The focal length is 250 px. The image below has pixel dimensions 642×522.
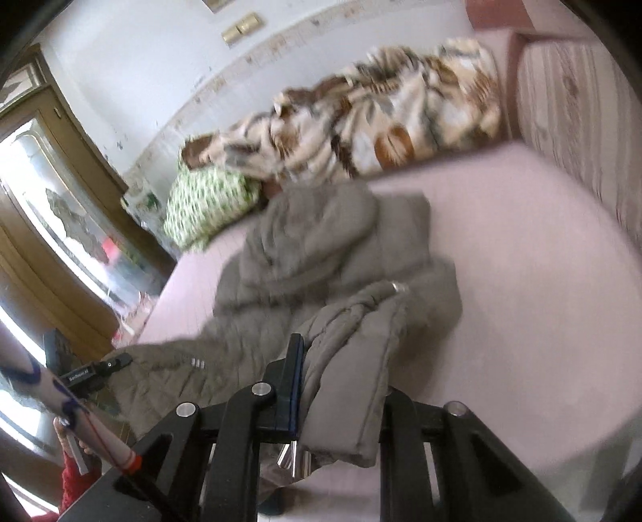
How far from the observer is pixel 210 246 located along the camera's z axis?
88.2cm

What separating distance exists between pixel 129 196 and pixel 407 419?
4.701ft

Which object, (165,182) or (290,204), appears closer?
(290,204)

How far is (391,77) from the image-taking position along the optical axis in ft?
1.84

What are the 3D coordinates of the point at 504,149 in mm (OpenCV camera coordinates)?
(526, -359, 474)

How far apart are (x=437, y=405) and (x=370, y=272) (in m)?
0.20

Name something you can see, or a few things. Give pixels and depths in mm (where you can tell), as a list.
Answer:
- striped pink headboard cushion (578,121)
- jacket (321,249): 355 mm

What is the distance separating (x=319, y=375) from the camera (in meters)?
0.09

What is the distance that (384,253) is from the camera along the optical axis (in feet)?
1.16

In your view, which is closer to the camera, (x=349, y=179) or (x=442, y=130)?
(x=442, y=130)

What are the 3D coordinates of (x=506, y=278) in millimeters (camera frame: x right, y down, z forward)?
(270, 2, 277)

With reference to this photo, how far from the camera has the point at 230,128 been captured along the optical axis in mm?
793

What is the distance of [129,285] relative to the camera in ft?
3.44

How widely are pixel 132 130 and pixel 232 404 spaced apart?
1597 mm

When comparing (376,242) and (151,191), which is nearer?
(376,242)

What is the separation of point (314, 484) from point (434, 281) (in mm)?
304

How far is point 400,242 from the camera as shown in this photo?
1.157 ft

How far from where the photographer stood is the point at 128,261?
106.0cm
